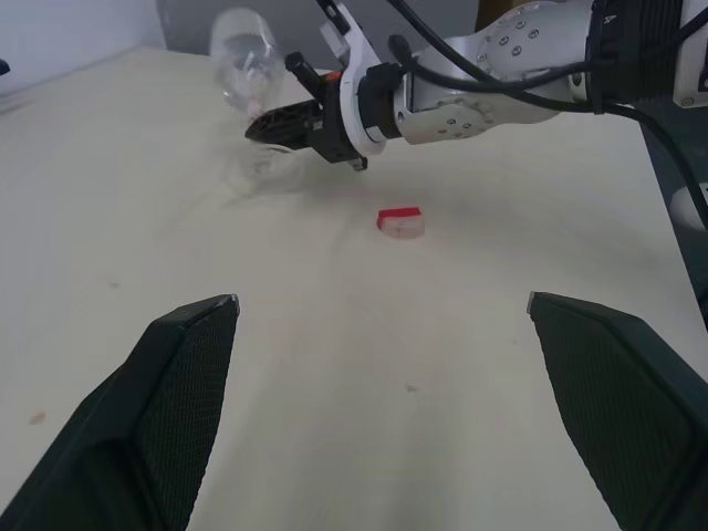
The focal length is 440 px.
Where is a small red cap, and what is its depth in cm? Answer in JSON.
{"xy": [398, 222], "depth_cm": 34.5}
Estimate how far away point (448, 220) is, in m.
0.35
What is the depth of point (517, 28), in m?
0.25
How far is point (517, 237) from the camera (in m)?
0.34
